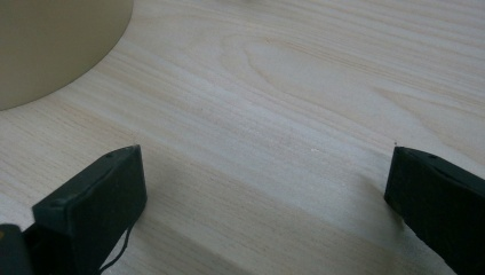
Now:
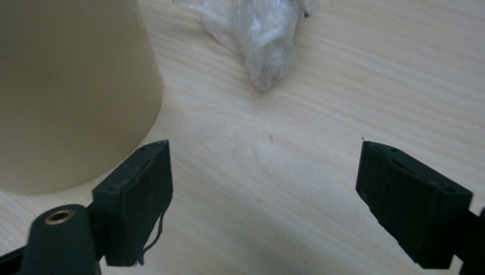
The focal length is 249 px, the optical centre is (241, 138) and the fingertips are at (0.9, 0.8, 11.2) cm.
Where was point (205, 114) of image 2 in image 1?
[186, 21]
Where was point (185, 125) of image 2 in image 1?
[162, 33]
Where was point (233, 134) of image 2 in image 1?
[222, 39]
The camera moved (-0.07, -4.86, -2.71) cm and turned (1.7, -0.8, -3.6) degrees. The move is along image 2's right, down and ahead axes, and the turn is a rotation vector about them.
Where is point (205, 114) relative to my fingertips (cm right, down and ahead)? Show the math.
Same point in image 1: (186, 21)
Lens distortion: small
Corrected for the turn = (186, 21) rotated by (-1.7, 0.8, 3.6) degrees = (197, 27)
Shift in y = 27 − 114 = -87 px
Pixels from centre = 27 − 138 = -111 px
Depth = (focal length × move down − pixels from centre × move ahead) / shift = (249 × (-4.86) − (-111) × (-2.71)) / (-87) = (-1210.14 − 300.81) / (-87) = -1510.95 / (-87) = 17.4 cm
Right of the camera = (x − centre x) × depth / focal length = (205 − 241) × 17.4 / 249 = -2.5 cm
Down from the camera = (y − centre y) × depth / focal length = (114 − 138) × 17.4 / 249 = -1.7 cm
Offset = (right, down, depth) − fingertips = (-2.5, -1.7, 17.4) − (0.9, 0.8, 11.2) = (-3.4, -2.5, 6.2) cm
Between the fingers? no
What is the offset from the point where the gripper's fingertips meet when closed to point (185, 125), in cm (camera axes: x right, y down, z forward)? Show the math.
Same point in image 1: (162, 33)
Lens distortion: small
Corrected for the turn = (162, 33) rotated by (-1.7, 0.8, 3.6) degrees = (173, 37)
Shift in y = 37 − 125 = -88 px
Pixels from centre = 37 − 138 = -101 px
Depth = (focal length × move down − pixels from centre × move ahead) / shift = (249 × (-4.86) − (-101) × (-2.71)) / (-88) = (-1210.14 − 273.71) / (-88) = -1483.85 / (-88) = 16.9 cm
Right of the camera = (x − centre x) × depth / focal length = (185 − 241) × 16.9 / 249 = -3.8 cm
Down from the camera = (y − centre y) × depth / focal length = (125 − 138) × 16.9 / 249 = -0.9 cm
Offset = (right, down, depth) − fingertips = (-3.8, -0.9, 16.9) − (0.9, 0.8, 11.2) = (-4.7, -1.7, 5.7) cm
Between the fingers? no
